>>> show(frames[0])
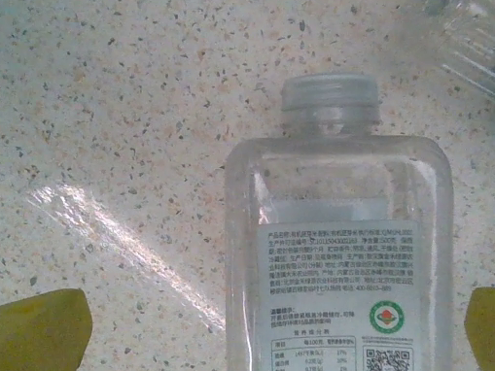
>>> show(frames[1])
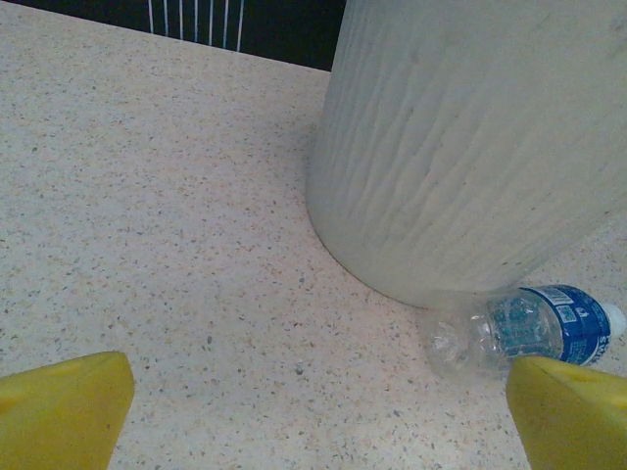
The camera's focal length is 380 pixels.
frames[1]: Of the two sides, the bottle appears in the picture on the right.
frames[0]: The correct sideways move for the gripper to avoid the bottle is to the left.
